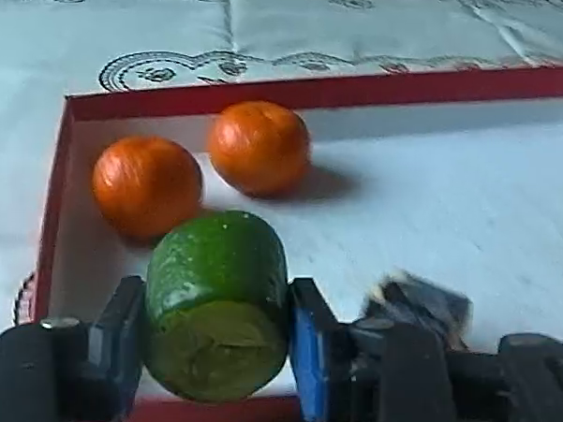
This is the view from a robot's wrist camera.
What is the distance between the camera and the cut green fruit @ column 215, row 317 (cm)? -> 12.8 centimetres
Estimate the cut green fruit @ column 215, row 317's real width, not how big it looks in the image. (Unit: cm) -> 2.7 centimetres
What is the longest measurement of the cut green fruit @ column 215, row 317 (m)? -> 0.040 metres
